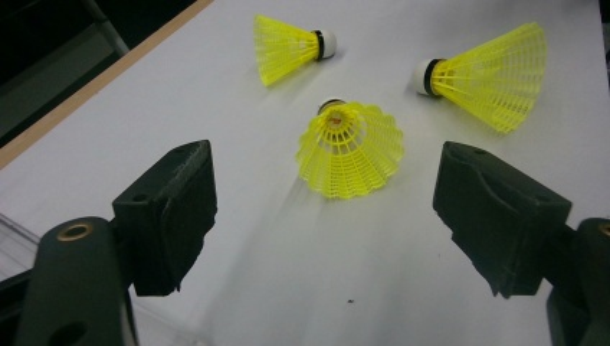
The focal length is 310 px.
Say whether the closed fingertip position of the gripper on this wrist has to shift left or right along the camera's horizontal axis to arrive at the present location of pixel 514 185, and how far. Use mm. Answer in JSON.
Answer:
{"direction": "right", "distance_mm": 42}

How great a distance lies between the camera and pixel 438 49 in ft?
0.950

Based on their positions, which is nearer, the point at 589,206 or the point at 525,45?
the point at 589,206

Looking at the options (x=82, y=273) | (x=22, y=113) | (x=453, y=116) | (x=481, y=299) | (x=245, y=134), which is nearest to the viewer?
(x=82, y=273)

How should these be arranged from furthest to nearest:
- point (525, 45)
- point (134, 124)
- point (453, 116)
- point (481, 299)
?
point (134, 124) > point (453, 116) > point (525, 45) > point (481, 299)

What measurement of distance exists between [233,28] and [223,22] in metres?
0.037

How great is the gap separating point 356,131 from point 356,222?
0.209 ft

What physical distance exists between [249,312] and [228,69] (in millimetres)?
273

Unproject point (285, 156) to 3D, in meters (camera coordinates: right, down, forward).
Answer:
(-0.015, -0.013, 0.244)

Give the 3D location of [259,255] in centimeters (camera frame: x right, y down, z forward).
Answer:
(-2.8, 5.1, 19.3)

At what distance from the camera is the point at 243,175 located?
241 mm

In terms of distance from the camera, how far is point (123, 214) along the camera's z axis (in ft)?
0.234

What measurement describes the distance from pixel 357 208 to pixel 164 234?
0.466ft

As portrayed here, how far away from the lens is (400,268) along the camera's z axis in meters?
0.168

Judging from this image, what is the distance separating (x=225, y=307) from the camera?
176 mm

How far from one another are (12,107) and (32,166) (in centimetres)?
144.2

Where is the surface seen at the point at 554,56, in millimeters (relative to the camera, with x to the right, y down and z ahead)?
(199, -93, 248)

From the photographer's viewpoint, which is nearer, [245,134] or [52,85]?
[245,134]

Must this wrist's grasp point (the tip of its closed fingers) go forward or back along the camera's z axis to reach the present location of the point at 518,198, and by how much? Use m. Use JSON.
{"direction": "back", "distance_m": 0.038}

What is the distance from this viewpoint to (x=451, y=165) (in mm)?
96

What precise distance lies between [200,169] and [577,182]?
20.4 centimetres

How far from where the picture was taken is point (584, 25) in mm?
265

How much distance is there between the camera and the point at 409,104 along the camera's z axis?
24.9cm

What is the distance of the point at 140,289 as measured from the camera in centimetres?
7.7

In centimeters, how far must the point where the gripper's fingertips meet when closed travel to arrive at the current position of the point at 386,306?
8.6

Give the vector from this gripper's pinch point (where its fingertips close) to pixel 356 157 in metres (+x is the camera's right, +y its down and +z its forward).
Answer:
(0.025, -0.012, 0.103)

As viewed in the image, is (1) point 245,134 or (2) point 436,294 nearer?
(2) point 436,294
